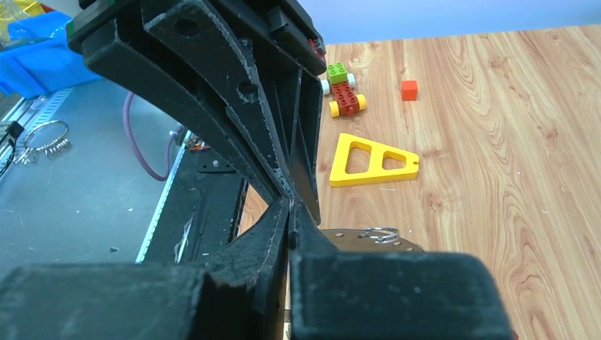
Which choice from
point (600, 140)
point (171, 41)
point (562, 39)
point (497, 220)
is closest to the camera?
point (171, 41)

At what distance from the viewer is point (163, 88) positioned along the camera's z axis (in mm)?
128

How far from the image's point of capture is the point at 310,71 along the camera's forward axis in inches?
6.82

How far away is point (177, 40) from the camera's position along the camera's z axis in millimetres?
110

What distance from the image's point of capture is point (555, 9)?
0.667 m

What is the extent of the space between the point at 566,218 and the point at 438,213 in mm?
156

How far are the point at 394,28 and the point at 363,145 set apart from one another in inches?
14.44

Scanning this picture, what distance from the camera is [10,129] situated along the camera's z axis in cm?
67.4

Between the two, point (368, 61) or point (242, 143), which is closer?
point (242, 143)

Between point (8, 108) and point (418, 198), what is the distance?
91.0cm

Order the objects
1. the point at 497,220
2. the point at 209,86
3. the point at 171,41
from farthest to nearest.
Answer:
the point at 497,220 → the point at 209,86 → the point at 171,41

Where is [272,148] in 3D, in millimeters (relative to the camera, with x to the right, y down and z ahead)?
(-12, -10, 146)

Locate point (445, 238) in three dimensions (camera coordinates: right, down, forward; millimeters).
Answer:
(186, 87, 422)

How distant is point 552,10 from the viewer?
2.197 ft

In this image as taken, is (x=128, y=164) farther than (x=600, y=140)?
Yes

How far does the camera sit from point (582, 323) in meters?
0.344

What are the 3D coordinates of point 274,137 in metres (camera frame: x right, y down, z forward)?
(-0.011, -0.014, 0.145)

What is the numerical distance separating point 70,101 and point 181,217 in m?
0.469

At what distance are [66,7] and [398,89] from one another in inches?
22.04

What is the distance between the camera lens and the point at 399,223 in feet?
1.457

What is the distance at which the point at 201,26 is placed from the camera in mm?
107

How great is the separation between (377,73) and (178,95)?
571 mm

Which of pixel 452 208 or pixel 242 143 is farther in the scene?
pixel 452 208
